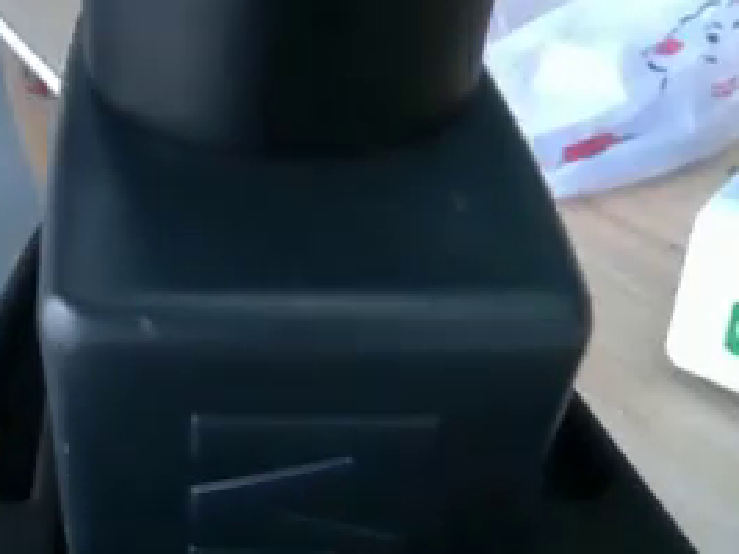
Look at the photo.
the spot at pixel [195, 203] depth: 0.060 m
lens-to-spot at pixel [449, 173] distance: 0.067 m
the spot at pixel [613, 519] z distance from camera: 0.085 m
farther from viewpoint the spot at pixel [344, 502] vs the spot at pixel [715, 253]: the spot at pixel [715, 253]
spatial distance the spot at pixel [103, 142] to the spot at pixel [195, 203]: 0.009 m
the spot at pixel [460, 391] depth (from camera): 0.061 m
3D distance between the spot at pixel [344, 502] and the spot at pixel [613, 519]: 0.030 m
